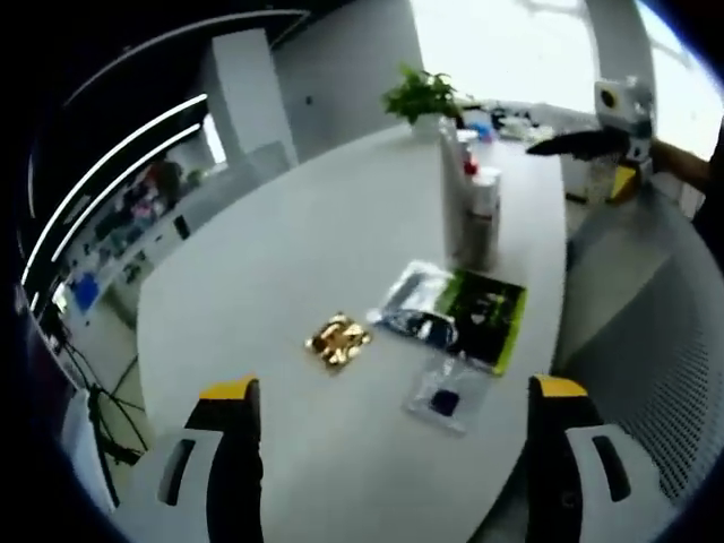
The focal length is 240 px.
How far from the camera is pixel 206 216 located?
89.9cm

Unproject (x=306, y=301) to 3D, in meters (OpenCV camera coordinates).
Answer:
(-0.110, 0.032, 0.322)

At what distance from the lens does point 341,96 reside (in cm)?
217.2

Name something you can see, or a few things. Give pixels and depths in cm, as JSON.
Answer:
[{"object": "large white oval desk", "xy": [272, 260], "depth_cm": 42.4}, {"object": "green-and-black sheet-mask packet", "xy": [487, 320], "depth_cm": 23.9}, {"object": "blue-and-silver packet", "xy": [416, 308], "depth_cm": 27.3}, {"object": "crumpled gold foil sachet", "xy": [338, 341], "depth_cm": 26.3}]

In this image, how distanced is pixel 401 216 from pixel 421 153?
1.605ft

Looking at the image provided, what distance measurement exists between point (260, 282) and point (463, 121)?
1.020 metres

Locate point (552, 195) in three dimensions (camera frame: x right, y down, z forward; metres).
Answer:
(0.374, -0.186, 0.417)

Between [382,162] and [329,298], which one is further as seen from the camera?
[382,162]

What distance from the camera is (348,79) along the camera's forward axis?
6.501 feet

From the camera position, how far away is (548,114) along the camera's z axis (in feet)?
4.001

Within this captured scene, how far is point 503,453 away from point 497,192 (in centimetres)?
26.3

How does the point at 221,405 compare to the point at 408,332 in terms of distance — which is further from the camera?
the point at 408,332

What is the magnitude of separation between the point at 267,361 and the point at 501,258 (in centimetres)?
33.7

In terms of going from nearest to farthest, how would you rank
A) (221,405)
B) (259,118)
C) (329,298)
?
1. (221,405)
2. (329,298)
3. (259,118)

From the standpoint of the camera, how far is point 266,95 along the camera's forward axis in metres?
1.810

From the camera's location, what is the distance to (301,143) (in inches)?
111.68

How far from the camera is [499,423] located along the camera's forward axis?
0.162 metres

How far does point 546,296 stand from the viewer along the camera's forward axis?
24.3 centimetres
